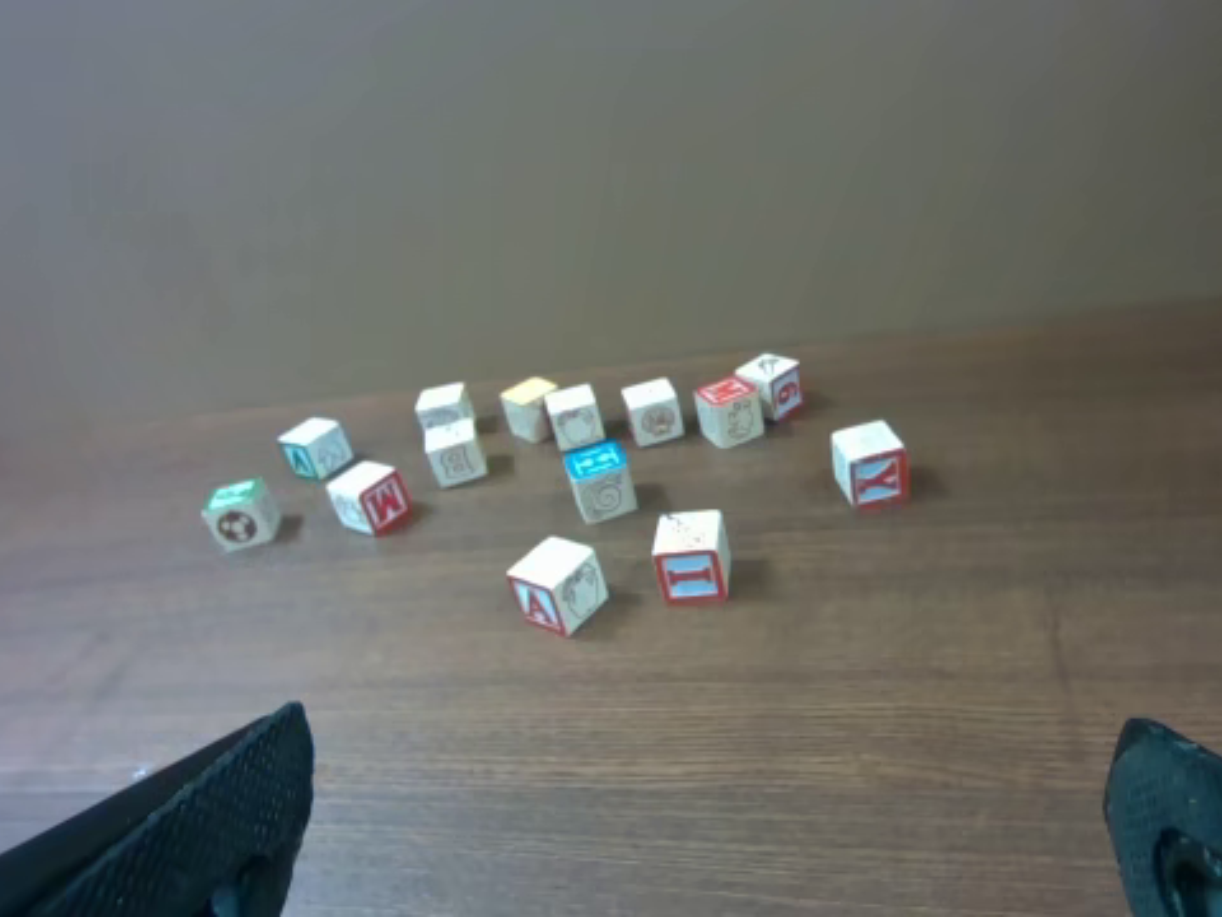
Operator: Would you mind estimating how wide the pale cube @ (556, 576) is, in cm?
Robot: 4.5
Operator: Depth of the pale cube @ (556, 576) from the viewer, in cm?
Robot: 36.4
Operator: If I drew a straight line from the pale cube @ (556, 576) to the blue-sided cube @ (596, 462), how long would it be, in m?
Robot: 0.092
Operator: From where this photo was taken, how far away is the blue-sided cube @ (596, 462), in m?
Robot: 0.441
